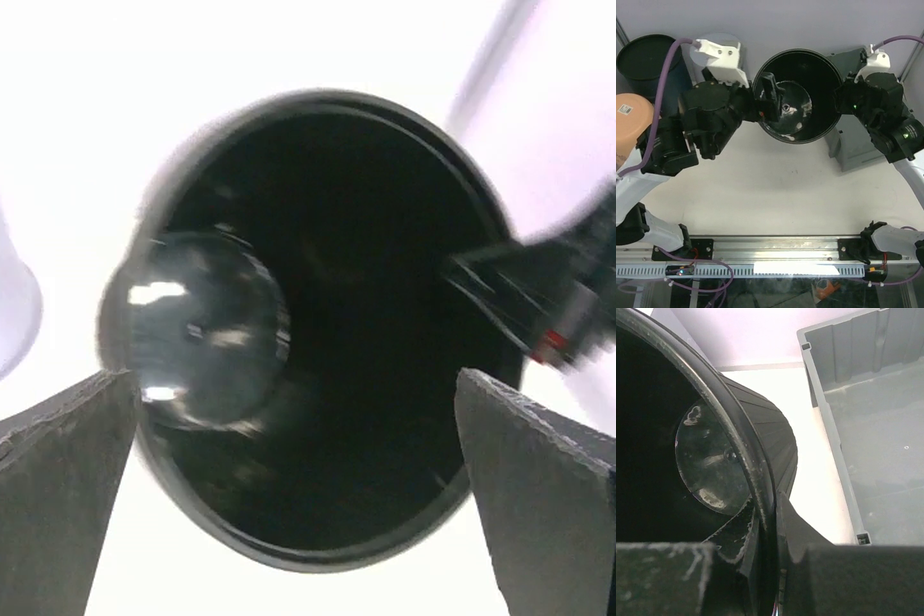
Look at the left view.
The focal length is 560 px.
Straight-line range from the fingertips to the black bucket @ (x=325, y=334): 11.9 inches.
